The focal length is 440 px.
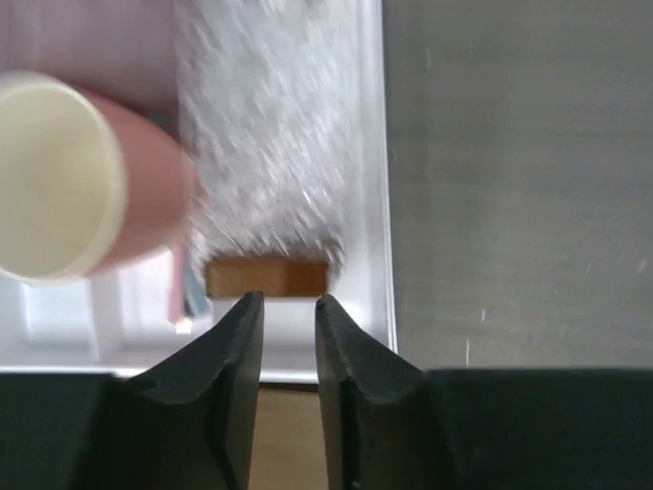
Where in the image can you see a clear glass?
[277,133]

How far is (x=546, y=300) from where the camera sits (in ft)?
0.861

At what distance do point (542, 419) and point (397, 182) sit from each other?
0.788 ft

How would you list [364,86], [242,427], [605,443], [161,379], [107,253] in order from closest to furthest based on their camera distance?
[605,443] → [161,379] → [242,427] → [107,253] → [364,86]

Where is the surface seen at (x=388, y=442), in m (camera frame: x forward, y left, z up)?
(0.051, -0.007, -0.023)

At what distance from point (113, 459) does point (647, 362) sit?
302 mm

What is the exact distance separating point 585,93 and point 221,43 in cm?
20.9

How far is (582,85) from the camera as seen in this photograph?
250mm

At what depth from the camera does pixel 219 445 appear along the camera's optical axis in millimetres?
68

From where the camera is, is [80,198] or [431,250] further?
[431,250]

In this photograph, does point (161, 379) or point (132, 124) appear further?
point (132, 124)

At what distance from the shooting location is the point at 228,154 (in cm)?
27.1

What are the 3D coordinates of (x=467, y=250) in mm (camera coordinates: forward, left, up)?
(265, -82, -3)

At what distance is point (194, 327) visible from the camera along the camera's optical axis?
0.288m

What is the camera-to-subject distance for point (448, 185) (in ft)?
0.863

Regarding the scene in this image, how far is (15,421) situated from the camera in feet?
0.098

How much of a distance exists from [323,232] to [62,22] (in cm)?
20.8

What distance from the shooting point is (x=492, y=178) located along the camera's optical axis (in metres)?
0.260
